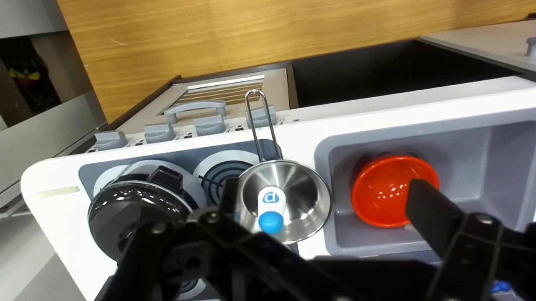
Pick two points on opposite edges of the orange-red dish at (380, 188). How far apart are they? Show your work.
True size ≈ 11.0 cm
Opposite edges: (364, 221), (418, 158)
Size in the image = sqrt((418 - 364)^2 + (221 - 158)^2) = 83 px
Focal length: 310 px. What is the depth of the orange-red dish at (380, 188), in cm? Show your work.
Distance from the camera = focal length * true size / size in the image = 310 * 11.0 / 83 = 41.1 cm
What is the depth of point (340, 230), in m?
0.440
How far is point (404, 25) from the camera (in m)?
0.752
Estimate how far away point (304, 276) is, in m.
0.079
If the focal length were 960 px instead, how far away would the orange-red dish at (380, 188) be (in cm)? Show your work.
Distance from the camera = focal length * true size / size in the image = 960 * 11.0 / 83 = 127.2 cm
